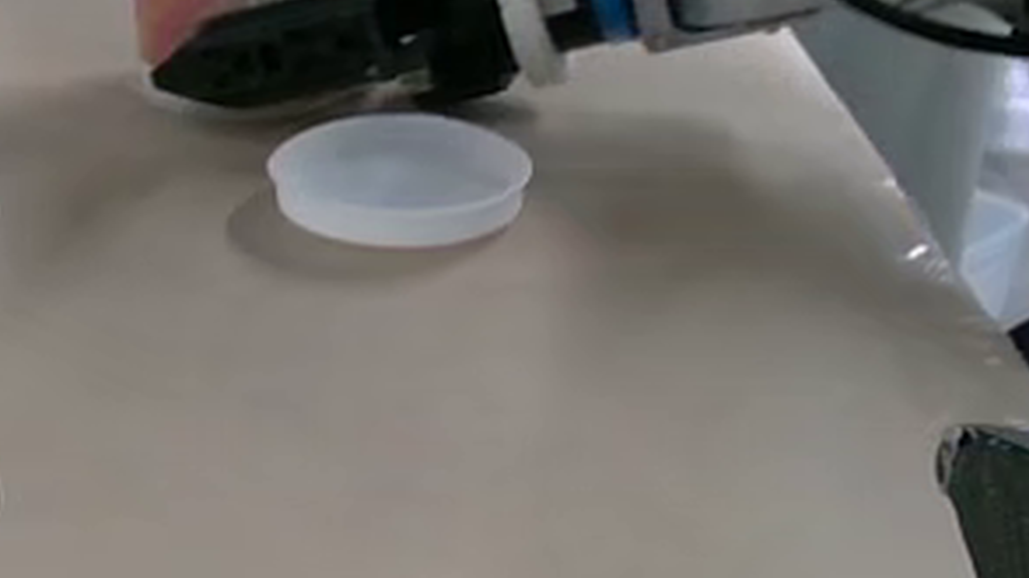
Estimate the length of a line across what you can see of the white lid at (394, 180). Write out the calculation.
Actual size ≈ 6.8 cm
Edge pixels: (274, 180), (526, 180)
Apparent size = 526 − 274 = 252 px
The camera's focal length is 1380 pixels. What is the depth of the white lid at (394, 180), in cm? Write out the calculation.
Depth = focal length × actual size / apparent size = 1380 × 6.8 / 252 = 37.2 cm
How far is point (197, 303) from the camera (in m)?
0.320
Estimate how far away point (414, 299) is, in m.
0.323
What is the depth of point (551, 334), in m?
0.309
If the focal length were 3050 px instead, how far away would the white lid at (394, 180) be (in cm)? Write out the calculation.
Depth = focal length × actual size / apparent size = 3050 × 6.8 / 252 = 82.3 cm
